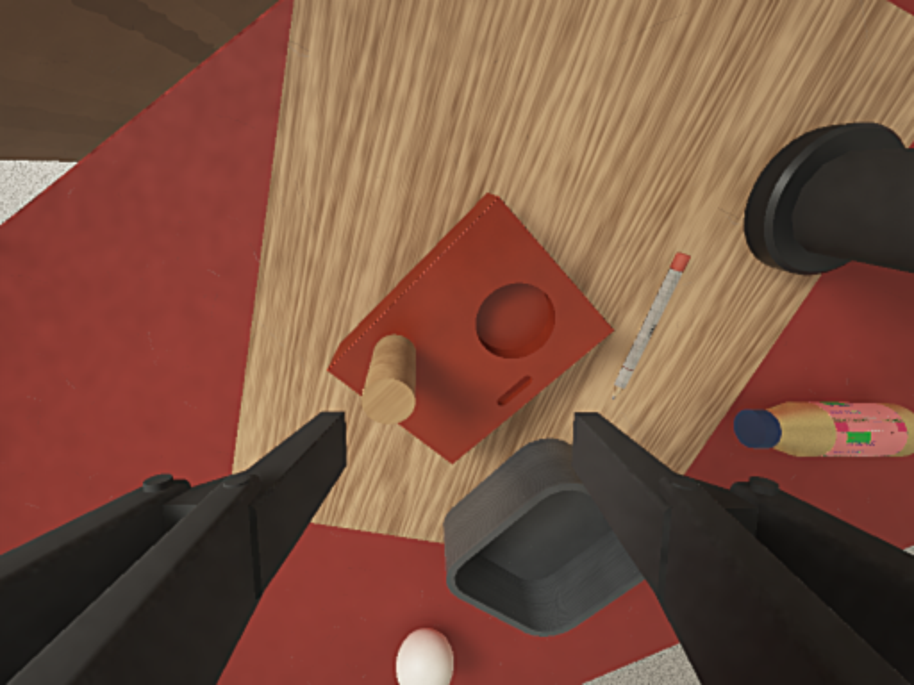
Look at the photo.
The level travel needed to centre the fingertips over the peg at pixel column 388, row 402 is 3.5 centimetres.
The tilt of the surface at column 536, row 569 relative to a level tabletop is 1 degree.
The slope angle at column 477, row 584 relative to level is 90 degrees.
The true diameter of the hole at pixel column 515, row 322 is 4.8 centimetres.
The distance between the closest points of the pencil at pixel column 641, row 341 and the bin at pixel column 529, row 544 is 5.2 centimetres.
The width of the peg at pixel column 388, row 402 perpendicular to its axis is 2.5 centimetres.
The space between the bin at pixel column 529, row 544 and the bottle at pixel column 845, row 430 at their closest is 9.7 centimetres.
